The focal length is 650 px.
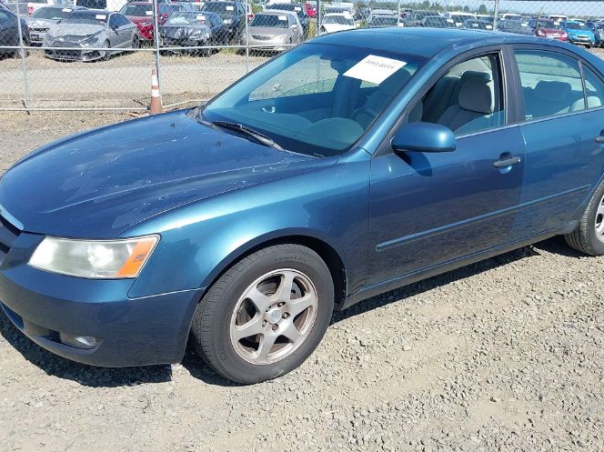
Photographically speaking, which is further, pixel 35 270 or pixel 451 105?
pixel 451 105

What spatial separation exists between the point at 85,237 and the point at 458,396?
1.96 meters

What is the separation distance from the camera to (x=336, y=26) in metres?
18.5

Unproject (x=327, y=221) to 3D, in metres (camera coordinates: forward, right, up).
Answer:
(3.29, 0.13, 0.02)

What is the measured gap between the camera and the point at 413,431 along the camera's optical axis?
3041mm

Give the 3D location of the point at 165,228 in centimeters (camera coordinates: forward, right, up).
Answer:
(288, -60, -1)

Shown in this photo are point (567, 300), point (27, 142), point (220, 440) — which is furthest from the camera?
point (27, 142)

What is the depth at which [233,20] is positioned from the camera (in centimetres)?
1275

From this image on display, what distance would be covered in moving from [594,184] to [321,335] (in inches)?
97.3

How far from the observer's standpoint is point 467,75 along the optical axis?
398 cm

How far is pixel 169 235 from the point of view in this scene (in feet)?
9.45

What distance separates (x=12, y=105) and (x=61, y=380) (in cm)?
902

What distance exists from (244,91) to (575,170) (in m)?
2.33

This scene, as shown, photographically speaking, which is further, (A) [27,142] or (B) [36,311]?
(A) [27,142]

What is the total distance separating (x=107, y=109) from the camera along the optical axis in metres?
10.5

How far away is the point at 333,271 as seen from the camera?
11.5 feet

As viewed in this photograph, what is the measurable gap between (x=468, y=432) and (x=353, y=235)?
1.11 m

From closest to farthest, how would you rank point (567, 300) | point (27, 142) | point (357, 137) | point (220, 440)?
point (220, 440)
point (357, 137)
point (567, 300)
point (27, 142)

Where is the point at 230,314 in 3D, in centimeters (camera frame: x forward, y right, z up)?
(309, -33, -41)

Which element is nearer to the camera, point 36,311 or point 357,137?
point 36,311

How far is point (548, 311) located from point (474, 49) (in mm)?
1741

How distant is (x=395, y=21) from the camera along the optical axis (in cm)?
1449

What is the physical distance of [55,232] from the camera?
295 centimetres
